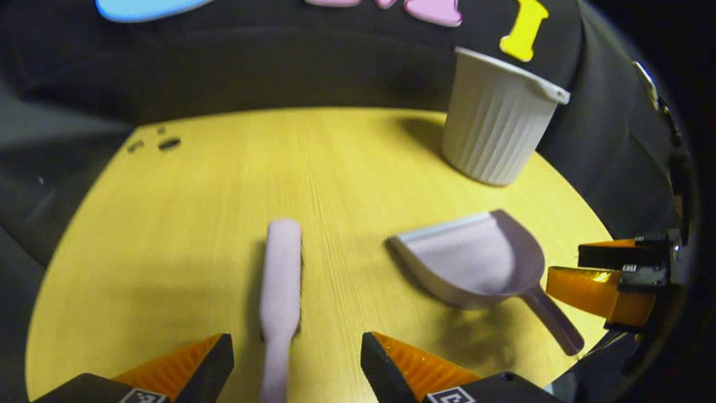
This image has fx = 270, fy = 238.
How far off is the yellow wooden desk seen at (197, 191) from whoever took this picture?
36.1 centimetres, roughly.
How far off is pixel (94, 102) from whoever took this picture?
34.6 centimetres, roughly.
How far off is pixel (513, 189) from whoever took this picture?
51.3 centimetres, roughly.
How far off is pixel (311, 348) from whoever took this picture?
21.5 centimetres, roughly.
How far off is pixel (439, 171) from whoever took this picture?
50.9 centimetres, roughly.
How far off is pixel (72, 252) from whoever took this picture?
21.2 centimetres, roughly.
